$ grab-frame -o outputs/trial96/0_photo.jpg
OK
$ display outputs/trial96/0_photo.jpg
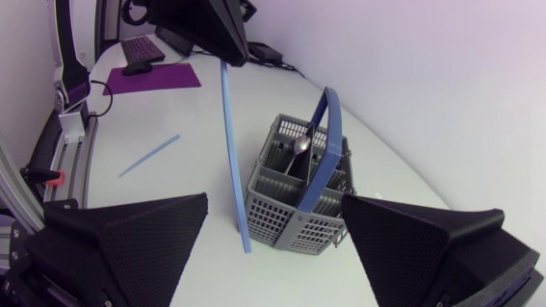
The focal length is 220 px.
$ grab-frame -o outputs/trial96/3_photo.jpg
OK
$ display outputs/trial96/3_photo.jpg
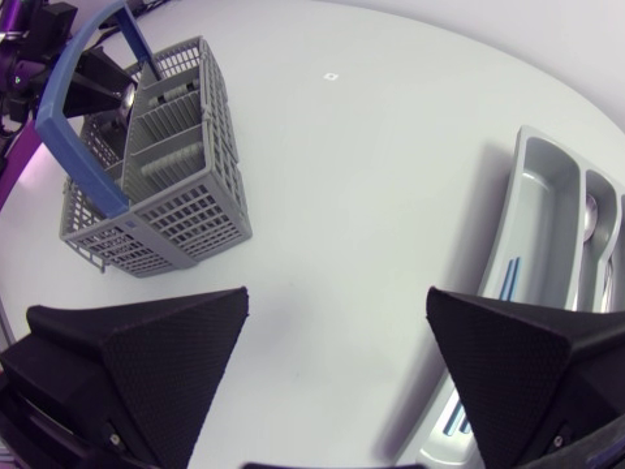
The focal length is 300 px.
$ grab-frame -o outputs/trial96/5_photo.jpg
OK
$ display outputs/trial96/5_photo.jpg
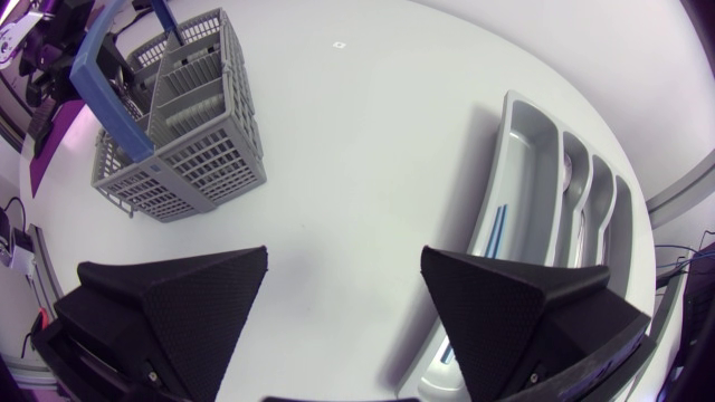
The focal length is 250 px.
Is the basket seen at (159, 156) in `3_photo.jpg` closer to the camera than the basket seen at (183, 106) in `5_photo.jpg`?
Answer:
Nope
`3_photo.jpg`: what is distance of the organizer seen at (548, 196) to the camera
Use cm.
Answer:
Approx. 26.7 cm
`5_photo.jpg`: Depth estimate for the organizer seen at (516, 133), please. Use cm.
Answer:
Approx. 29.0 cm
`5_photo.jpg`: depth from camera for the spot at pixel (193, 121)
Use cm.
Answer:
Approx. 20.2 cm
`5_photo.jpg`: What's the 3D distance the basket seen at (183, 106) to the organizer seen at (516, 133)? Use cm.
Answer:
Approx. 39.6 cm
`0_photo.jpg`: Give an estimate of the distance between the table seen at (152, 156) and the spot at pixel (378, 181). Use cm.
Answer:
Approx. 56.1 cm
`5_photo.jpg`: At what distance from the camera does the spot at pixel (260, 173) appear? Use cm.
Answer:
Approx. 24.4 cm
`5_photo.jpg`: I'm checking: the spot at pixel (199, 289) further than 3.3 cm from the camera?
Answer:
Yep
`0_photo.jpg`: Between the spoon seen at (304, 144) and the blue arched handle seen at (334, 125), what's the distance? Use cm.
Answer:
Approx. 13.8 cm
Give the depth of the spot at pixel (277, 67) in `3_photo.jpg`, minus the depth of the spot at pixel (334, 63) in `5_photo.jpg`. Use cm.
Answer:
5.7 cm
